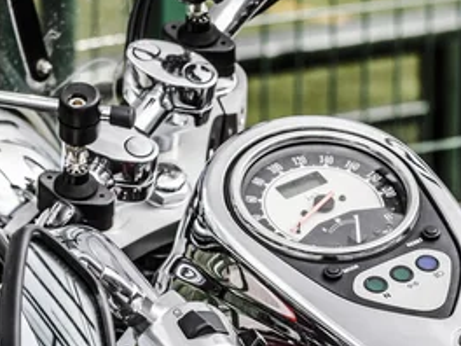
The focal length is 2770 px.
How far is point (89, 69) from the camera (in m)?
2.209
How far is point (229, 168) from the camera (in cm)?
174.1
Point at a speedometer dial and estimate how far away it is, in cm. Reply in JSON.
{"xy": [325, 196], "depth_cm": 174.1}
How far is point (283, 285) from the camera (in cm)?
166.9
